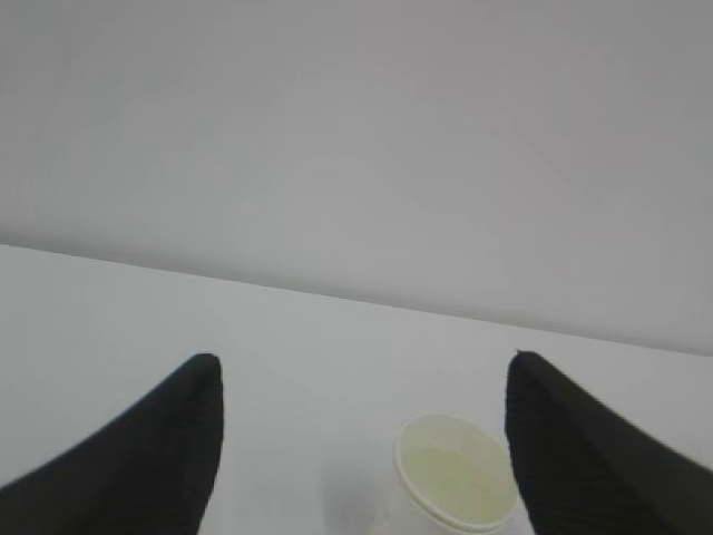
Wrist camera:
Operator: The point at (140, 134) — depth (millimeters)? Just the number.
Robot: 480
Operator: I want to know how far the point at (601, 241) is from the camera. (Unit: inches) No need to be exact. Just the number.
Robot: 23
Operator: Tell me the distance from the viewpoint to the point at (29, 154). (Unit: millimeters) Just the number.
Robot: 478
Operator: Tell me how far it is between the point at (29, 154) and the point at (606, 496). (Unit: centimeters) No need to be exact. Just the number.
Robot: 52
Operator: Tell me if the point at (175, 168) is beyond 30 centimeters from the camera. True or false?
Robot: True.
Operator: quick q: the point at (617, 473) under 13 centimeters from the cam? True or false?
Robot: True.
